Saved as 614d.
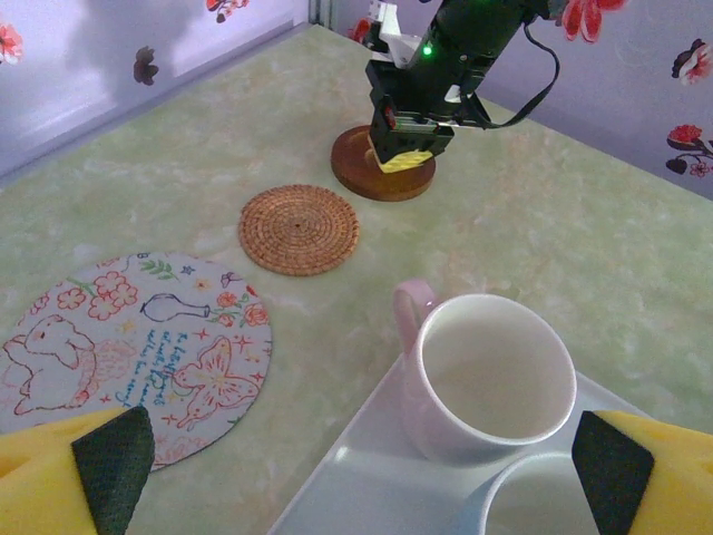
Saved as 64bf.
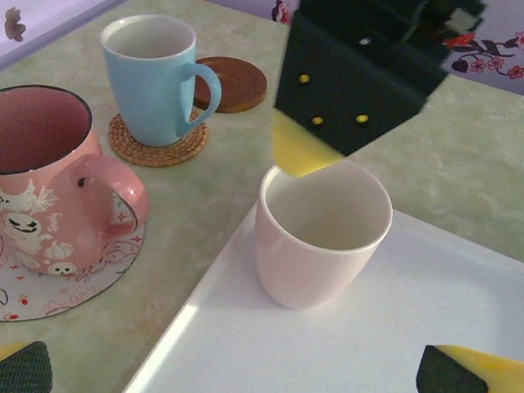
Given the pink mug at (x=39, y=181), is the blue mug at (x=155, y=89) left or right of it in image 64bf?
right
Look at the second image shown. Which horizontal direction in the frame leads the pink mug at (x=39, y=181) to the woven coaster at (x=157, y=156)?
right
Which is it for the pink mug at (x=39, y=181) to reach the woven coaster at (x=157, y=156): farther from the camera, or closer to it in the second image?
farther
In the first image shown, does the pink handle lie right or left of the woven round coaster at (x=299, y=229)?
right
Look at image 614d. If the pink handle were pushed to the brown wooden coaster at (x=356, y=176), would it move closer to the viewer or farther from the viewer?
farther
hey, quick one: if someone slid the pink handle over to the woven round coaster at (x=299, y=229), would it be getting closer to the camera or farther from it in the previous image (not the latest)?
farther
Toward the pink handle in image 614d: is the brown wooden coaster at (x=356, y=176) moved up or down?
down
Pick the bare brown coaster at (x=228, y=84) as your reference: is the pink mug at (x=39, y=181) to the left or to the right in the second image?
left
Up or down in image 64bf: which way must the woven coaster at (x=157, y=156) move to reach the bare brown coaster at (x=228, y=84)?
up
